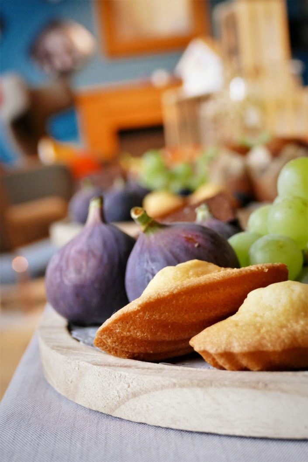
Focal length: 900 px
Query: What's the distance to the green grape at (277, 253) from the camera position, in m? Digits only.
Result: 0.397
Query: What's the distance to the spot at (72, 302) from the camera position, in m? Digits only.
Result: 0.412
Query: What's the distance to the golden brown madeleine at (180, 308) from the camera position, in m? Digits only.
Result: 0.359
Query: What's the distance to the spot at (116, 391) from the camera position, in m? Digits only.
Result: 0.361
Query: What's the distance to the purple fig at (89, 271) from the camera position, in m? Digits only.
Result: 0.412
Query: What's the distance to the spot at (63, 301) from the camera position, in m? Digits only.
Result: 0.415
